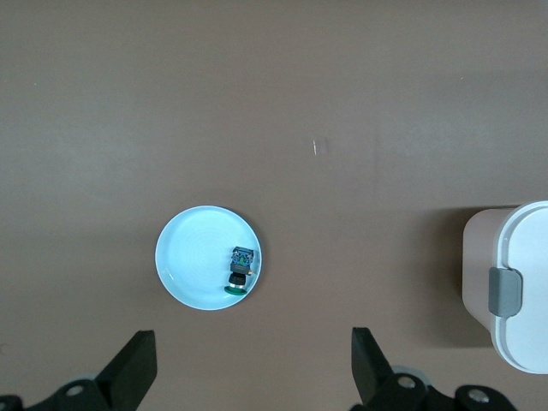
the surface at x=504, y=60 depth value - 0.55 m
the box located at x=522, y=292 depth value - 0.43 m
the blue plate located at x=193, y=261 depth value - 0.59 m
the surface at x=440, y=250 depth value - 0.58 m
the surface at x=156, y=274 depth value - 0.60 m
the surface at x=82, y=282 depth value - 0.60 m
